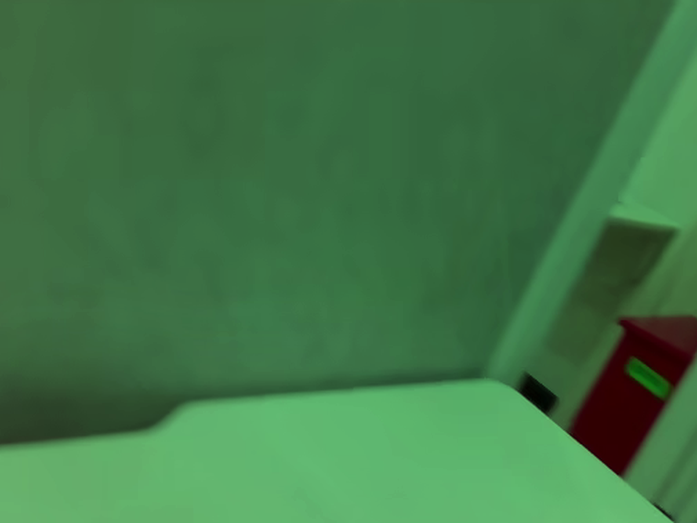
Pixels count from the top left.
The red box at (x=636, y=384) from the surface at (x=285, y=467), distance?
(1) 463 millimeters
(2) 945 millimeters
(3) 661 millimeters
(2) 945 millimeters
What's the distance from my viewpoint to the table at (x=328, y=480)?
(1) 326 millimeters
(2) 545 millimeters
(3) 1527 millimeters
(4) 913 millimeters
(2) 545 millimeters
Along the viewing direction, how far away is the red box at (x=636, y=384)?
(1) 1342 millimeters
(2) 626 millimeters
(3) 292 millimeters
(1) 1342 millimeters
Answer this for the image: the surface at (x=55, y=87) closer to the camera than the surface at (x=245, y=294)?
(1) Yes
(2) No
(1) Yes
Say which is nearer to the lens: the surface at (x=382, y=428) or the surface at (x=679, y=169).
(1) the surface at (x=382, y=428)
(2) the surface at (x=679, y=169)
(1) the surface at (x=382, y=428)
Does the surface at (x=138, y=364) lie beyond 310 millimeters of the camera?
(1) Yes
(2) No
(1) Yes
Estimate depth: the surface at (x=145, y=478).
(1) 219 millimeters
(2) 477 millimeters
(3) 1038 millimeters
(2) 477 millimeters
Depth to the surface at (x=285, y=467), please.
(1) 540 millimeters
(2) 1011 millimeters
(1) 540 millimeters
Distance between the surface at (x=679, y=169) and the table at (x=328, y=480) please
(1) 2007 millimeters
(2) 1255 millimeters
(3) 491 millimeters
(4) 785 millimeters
(2) 1255 millimeters
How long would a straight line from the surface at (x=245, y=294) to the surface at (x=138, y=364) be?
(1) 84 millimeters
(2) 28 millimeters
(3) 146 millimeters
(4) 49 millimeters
(1) 84 millimeters
